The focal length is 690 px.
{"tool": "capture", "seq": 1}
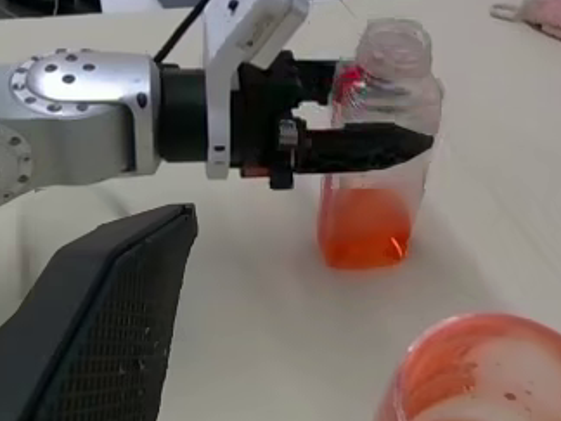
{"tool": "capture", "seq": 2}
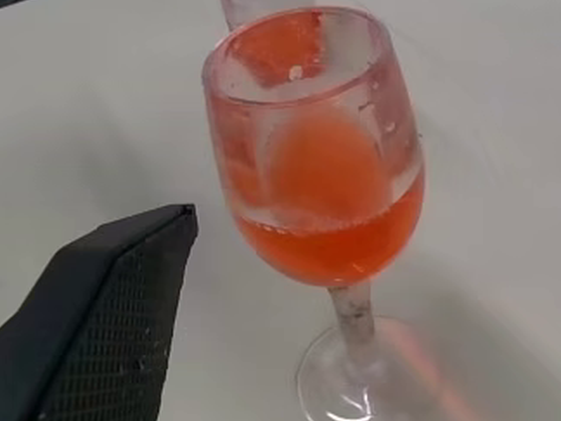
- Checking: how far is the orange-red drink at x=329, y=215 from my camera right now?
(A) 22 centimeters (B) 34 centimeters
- A
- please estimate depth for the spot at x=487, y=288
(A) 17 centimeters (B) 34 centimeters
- B
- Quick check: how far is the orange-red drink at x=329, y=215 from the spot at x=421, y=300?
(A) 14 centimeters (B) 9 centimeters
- A
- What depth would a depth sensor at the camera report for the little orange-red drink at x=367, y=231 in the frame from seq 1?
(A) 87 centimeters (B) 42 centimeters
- B
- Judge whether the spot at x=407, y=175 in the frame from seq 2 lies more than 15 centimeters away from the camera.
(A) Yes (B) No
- A
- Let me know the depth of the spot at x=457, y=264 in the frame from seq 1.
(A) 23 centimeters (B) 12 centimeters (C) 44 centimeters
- C
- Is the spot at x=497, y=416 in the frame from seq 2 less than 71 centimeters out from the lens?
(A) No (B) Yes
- B
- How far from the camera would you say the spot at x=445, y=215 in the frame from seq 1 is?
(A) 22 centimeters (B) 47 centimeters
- B
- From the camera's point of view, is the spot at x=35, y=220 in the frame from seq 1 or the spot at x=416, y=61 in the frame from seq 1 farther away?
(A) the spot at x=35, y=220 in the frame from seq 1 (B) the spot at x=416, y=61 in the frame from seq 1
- A
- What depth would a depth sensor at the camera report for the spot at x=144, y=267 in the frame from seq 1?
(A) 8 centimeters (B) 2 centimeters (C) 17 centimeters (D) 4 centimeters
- A
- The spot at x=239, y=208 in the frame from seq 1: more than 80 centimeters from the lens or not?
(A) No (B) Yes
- A
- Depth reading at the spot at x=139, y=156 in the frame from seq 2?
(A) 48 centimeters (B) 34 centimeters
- A
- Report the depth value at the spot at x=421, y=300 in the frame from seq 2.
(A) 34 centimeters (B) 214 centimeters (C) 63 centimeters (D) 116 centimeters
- A
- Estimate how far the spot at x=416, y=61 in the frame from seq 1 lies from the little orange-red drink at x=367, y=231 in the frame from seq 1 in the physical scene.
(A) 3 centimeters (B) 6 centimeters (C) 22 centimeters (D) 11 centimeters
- D
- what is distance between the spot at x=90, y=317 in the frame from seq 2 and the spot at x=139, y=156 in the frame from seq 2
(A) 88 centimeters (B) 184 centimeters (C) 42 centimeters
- C
